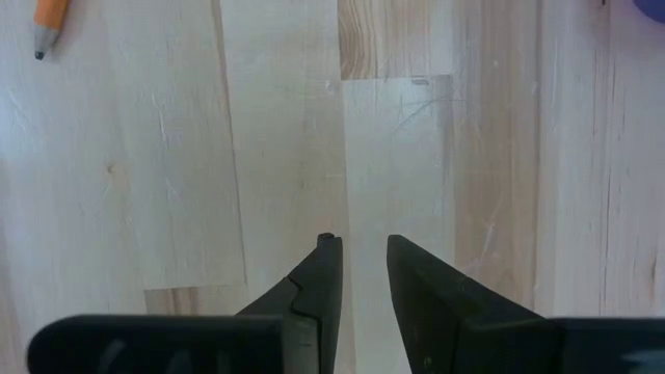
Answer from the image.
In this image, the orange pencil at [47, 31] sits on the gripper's left.
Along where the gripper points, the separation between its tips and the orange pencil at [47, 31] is 3.9 cm.
